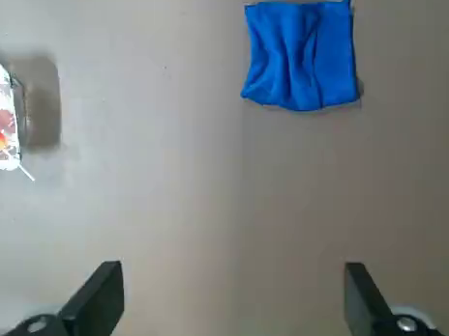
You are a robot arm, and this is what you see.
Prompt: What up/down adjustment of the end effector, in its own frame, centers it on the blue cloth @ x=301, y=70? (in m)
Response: up: 0.10

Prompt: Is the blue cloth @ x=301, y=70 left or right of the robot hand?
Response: right

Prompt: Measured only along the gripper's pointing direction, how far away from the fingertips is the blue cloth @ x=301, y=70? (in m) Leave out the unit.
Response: 0.38

